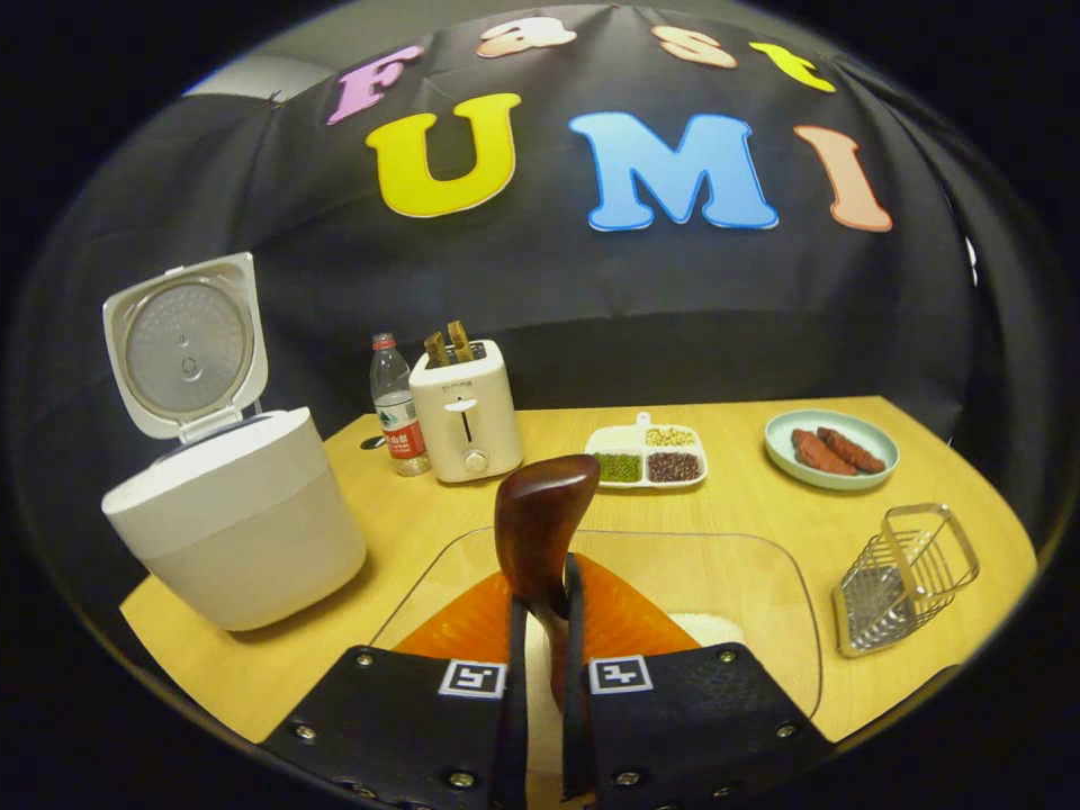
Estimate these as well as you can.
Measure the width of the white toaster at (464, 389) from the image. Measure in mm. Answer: 124 millimeters
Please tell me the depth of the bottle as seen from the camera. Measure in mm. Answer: 463 millimeters
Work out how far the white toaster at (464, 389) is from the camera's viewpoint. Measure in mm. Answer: 429 millimeters
